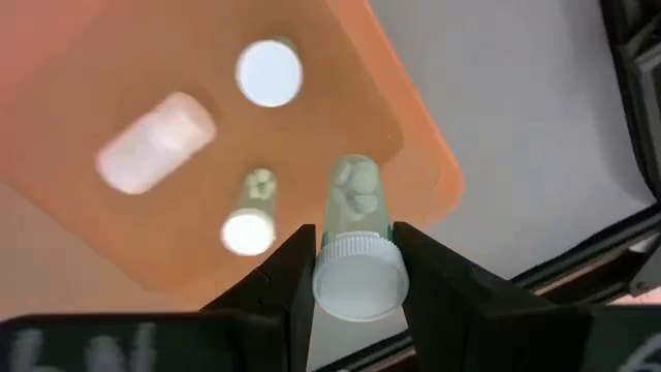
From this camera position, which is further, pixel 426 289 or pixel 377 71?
pixel 377 71

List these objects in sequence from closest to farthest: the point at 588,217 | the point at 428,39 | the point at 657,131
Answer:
the point at 428,39 → the point at 657,131 → the point at 588,217

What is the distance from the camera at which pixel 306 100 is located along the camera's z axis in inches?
8.25

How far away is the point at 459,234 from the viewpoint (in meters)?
0.259

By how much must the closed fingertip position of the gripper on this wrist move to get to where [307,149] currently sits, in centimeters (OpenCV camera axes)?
(-2.5, -4.1, 11.4)

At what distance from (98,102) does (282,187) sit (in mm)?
124

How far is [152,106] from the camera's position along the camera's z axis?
206 mm

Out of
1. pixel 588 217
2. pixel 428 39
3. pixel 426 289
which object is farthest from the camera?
pixel 588 217

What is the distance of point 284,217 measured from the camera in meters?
0.245

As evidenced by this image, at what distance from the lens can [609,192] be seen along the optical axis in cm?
25.0

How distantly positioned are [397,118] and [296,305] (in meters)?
0.171

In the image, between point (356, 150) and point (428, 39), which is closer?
point (428, 39)

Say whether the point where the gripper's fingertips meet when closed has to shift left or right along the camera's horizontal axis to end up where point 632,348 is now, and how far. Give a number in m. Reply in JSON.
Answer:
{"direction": "right", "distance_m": 0.022}

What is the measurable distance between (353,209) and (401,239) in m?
0.022

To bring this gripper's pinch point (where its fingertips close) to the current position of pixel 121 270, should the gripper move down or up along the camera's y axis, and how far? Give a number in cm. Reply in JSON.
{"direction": "down", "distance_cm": 4.9}

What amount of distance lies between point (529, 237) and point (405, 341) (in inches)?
5.49

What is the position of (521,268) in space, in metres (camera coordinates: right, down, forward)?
(0.159, 0.070, 0.277)

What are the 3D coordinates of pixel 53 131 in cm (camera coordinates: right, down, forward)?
(-17.4, -3.2, 20.9)

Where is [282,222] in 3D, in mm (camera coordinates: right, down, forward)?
(-34, 29, 247)

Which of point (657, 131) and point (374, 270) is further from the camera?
point (657, 131)

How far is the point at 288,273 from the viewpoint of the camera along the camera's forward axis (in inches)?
2.85

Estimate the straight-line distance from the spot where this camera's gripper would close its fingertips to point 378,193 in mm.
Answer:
18

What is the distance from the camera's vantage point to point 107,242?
0.809 ft

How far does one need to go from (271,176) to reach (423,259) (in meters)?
0.162

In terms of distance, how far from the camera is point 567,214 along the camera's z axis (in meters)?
0.257

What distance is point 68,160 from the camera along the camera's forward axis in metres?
0.218

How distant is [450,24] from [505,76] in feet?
0.164
